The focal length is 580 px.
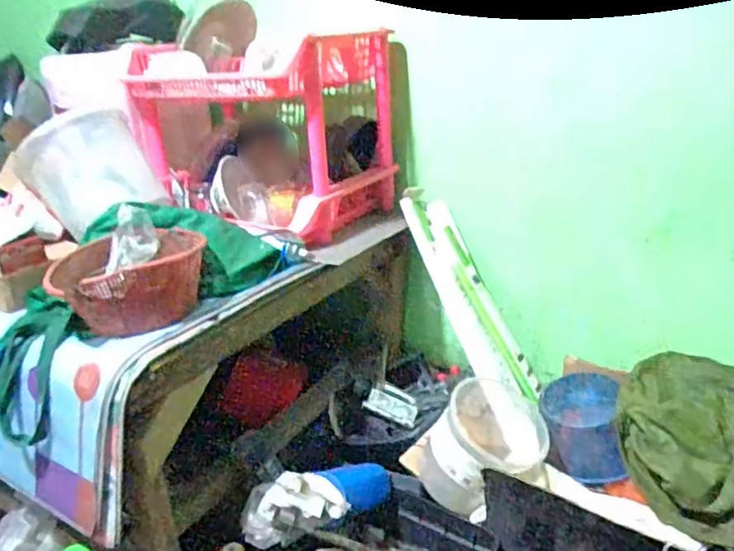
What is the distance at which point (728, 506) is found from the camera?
0.834 metres

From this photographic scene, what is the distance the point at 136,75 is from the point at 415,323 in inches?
29.36

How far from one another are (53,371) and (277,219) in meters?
0.464

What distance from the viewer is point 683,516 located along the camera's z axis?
33.46 inches

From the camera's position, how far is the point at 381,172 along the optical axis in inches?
44.36

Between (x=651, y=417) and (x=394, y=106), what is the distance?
0.714 m

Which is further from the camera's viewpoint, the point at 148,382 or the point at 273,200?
the point at 273,200

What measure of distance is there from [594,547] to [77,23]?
1.258 m

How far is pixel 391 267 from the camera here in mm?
1251

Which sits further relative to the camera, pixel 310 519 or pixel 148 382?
pixel 310 519

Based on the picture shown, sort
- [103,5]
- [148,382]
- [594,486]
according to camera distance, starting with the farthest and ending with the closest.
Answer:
1. [103,5]
2. [594,486]
3. [148,382]

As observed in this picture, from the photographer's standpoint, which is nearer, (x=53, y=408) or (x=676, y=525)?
(x=53, y=408)

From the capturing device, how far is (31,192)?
3.038 feet

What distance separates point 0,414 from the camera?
770 millimetres

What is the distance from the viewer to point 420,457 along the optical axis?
3.309 feet

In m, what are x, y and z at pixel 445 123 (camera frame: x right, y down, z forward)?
(0.151, -0.295, 1.136)

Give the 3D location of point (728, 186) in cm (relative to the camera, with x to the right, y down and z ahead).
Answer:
(61.9, -15.3, 101.2)

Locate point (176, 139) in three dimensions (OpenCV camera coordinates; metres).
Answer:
(-0.379, -0.271, 1.148)

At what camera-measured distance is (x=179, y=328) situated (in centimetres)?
77.0

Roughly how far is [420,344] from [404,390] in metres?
0.132

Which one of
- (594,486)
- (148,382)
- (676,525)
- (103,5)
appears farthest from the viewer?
(103,5)

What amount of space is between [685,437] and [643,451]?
0.065 metres

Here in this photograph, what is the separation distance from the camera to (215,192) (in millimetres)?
1073
